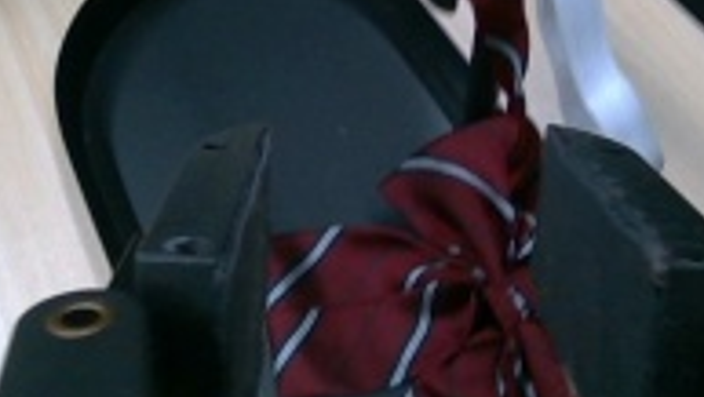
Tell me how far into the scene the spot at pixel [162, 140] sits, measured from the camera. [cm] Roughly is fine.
approximately 33 centimeters
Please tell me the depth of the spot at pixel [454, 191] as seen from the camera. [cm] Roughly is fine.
approximately 28 centimeters
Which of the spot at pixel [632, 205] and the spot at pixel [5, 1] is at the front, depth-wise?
the spot at pixel [632, 205]
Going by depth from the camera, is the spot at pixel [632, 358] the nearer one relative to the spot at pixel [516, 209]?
yes
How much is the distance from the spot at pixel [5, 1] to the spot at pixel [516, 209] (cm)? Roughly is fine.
approximately 26 centimeters
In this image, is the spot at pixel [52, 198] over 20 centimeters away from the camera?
yes
